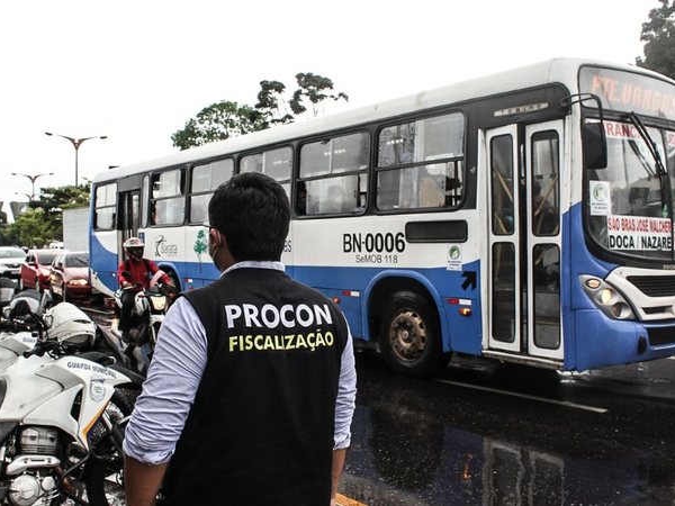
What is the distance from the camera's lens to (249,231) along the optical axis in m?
1.75

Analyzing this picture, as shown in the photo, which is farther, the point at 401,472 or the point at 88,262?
the point at 88,262

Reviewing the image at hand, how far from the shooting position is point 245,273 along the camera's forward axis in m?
1.71

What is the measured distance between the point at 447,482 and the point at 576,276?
96.5 inches

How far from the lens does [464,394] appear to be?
6.77 meters

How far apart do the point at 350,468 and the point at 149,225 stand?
28.5 feet

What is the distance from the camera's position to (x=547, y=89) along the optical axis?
20.3ft

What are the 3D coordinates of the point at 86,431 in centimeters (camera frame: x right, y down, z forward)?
(-135, 96, 344)

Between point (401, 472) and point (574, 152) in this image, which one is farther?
point (574, 152)

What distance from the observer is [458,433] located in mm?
5455

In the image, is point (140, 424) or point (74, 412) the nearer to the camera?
point (140, 424)

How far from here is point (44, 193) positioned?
1961 inches

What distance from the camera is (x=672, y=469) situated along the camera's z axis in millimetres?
4623

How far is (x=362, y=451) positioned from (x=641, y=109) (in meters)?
4.27

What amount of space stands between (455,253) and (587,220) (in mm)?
1386

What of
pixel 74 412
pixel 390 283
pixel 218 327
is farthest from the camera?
pixel 390 283

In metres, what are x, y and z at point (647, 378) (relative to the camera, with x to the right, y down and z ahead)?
(3.45, 1.40, 7.46)

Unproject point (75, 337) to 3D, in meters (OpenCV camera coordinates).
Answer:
(-1.57, 0.51, 3.82)

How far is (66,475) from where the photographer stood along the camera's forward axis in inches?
132

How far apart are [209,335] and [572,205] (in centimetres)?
503

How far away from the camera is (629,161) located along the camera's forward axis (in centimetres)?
629

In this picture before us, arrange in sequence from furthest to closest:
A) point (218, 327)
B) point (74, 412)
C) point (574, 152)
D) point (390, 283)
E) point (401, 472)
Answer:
point (390, 283) → point (574, 152) → point (401, 472) → point (74, 412) → point (218, 327)

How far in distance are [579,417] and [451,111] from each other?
329 centimetres
